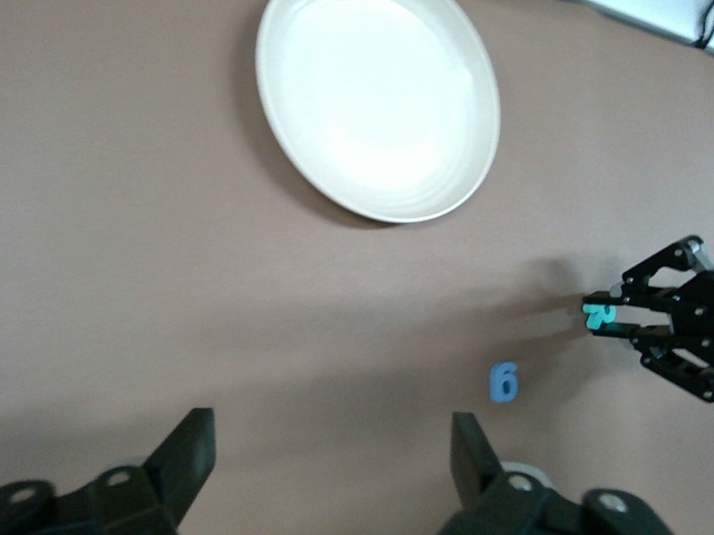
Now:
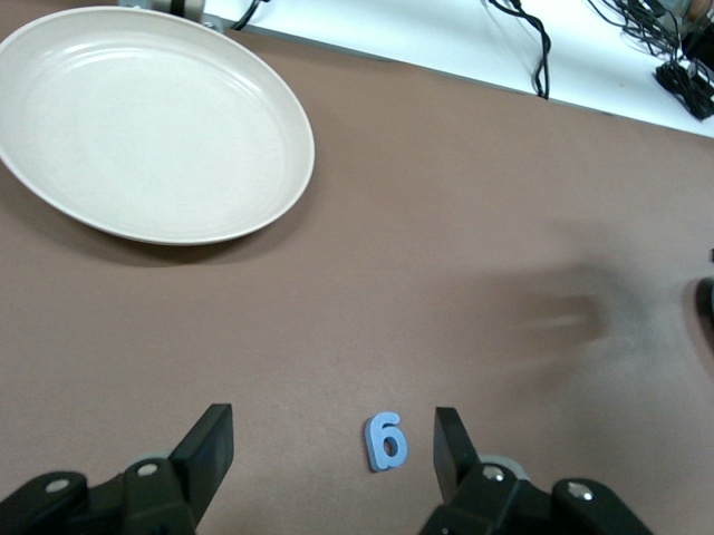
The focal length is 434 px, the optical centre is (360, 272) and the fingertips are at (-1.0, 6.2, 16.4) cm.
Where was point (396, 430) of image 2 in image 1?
[512, 376]
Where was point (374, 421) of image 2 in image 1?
[498, 368]
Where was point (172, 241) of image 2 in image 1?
[379, 217]
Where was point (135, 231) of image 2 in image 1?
[352, 199]
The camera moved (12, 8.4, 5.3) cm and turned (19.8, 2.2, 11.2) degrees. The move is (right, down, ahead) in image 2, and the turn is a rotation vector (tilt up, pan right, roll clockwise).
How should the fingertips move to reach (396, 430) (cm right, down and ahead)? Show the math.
Match in image 1: (512, 376)
Lens distortion: small
With the camera's turn undone = (512, 376) rotated by (-19.8, -2.2, -11.2) degrees = (549, 516)
Disparity in x = 549 − 396 = 153 px
Pixels from centre = 549 − 360 = 189 px
Depth = (focal length × move right − pixels from centre × move ahead) ÷ disparity = (434 × 12 − 189 × 5.3) ÷ 153 = (5208 − 1001.7) ÷ 153 = 4206.3 ÷ 153 = 27.5 cm
Right of the camera = (x − centre x) × depth ÷ focal length = (396 − 360) × 27.5 ÷ 434 = 2.3 cm
Down from the camera = (y − centre y) × depth ÷ focal length = (430 − 272) × 27.5 ÷ 434 = 10.0 cm
Offset = (right, down, depth) − fingertips = (2.3, 10.0, 27.5) − (-1.0, 6.2, 16.4) = (3.3, 3.8, 11.1) cm
Between the fingers? no
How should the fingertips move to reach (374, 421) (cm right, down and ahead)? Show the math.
Match in image 1: (498, 368)
Lens distortion: small
With the camera's turn undone = (498, 368) rotated by (-19.8, -2.2, -11.2) degrees = (531, 509)
Disparity in x = 531 − 374 = 157 px
Pixels from centre = 531 − 360 = 171 px
Depth = (focal length × move right − pixels from centre × move ahead) ÷ disparity = (434 × 12 − 171 × 5.3) ÷ 157 = (5208 − 906.3) ÷ 157 = 4301.7 ÷ 157 = 27.4 cm
Right of the camera = (x − centre x) × depth ÷ focal length = (374 − 360) × 27.4 ÷ 434 = 0.9 cm
Down from the camera = (y − centre y) × depth ÷ focal length = (421 − 272) × 27.4 ÷ 434 = 9.4 cm
Offset = (right, down, depth) − fingertips = (0.9, 9.4, 27.4) − (-1.0, 6.2, 16.4) = (1.9, 3.2, 11.0) cm
Between the fingers? no
